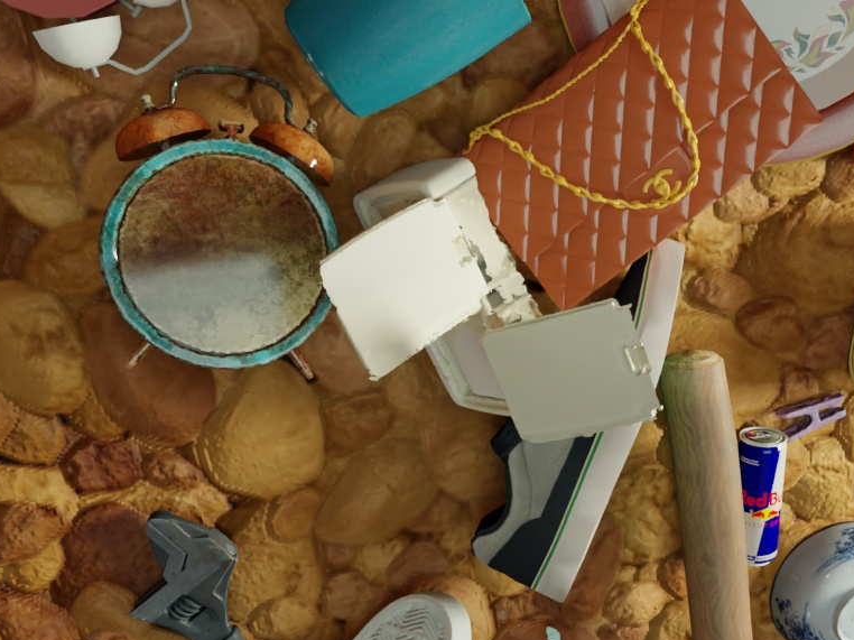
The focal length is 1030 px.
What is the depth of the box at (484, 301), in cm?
51.3
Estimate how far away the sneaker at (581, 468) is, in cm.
62.8
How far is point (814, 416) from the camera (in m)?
0.70
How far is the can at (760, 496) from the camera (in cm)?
70.8
